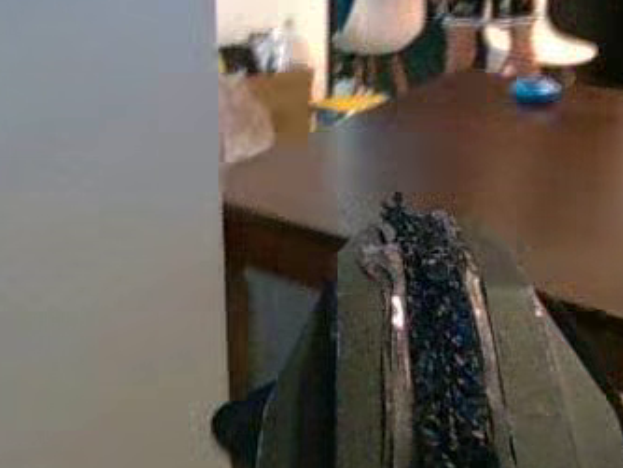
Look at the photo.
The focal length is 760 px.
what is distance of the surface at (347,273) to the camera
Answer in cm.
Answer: 9.3cm
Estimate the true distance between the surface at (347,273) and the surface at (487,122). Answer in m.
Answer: 0.864m
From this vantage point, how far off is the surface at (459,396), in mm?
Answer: 74mm
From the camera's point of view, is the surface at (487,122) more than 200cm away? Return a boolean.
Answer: False
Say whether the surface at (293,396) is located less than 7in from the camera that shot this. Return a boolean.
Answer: True
